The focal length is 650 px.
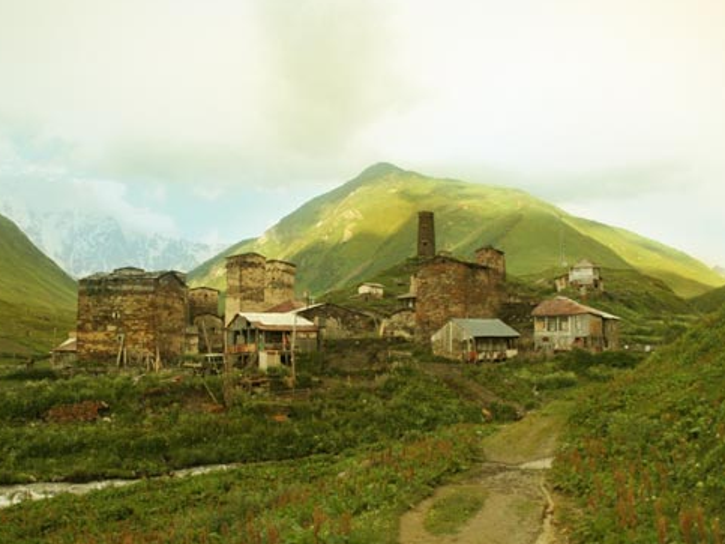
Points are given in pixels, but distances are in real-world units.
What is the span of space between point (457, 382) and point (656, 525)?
108 ft

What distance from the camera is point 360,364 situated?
46.3 meters

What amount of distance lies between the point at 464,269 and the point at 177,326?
26059mm

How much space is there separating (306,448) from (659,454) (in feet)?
65.2

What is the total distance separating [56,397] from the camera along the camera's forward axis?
35.5 meters

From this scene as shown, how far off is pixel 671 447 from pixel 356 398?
983 inches

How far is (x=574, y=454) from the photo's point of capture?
16.4m

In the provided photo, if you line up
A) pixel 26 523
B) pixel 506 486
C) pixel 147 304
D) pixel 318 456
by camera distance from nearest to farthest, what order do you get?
pixel 506 486, pixel 26 523, pixel 318 456, pixel 147 304

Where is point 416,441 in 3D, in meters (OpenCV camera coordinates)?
(2.17, 6.80, 25.72)

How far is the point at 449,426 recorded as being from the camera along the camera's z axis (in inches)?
1268

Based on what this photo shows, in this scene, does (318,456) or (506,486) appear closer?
(506,486)

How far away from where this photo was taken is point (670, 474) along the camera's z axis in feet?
37.6

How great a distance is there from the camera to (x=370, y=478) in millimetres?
16746

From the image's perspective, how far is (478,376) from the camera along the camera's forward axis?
43.5 meters

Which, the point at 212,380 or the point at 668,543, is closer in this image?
the point at 668,543

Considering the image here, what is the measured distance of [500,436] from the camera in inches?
947

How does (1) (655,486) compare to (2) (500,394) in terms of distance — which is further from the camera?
(2) (500,394)

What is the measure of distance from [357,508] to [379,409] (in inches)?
844

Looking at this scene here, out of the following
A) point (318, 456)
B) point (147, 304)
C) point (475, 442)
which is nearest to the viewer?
point (475, 442)

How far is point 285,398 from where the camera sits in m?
36.6

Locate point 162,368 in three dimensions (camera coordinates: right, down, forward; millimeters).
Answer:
(-15434, 7517, 49554)

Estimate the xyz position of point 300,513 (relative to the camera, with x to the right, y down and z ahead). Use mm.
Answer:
(-1334, 5226, 13797)

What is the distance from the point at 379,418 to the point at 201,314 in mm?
45381
